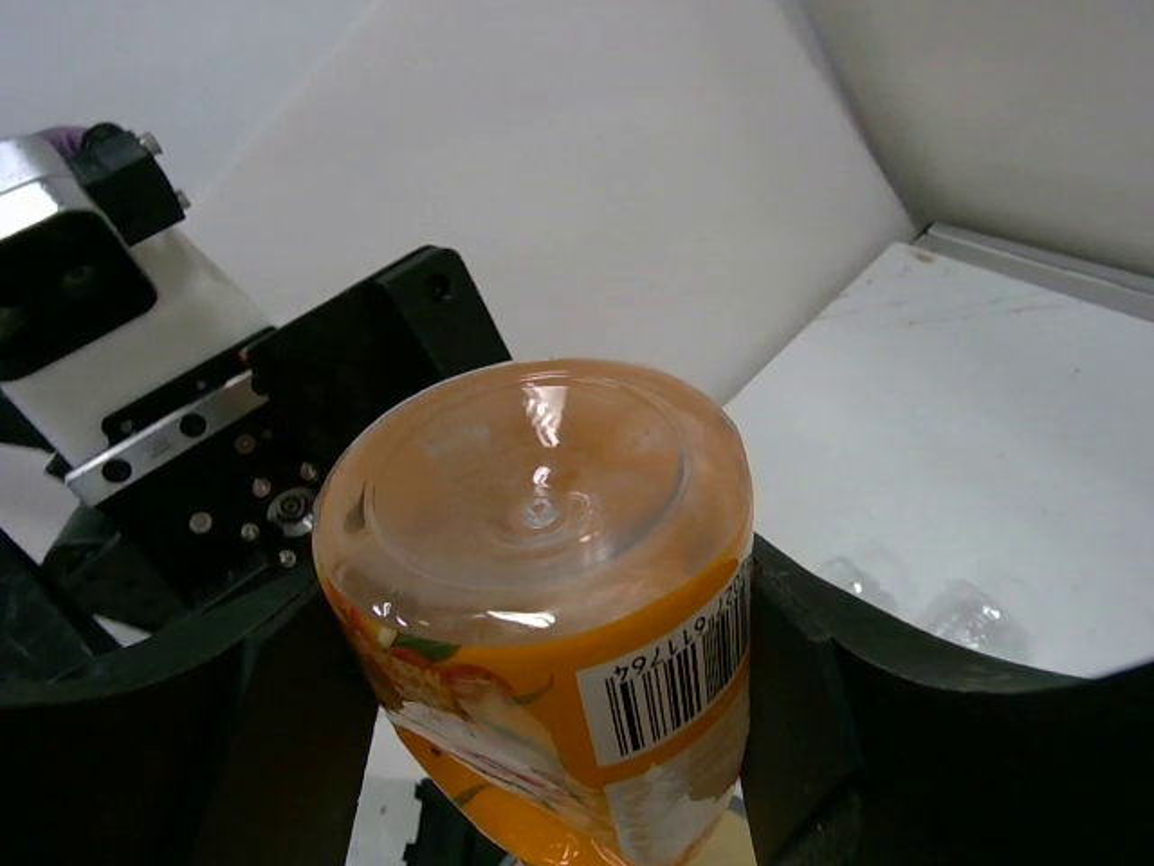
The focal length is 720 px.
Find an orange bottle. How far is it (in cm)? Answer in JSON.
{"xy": [550, 596], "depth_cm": 9.1}
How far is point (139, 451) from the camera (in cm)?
17.3
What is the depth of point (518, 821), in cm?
12.1
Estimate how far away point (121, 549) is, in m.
0.173
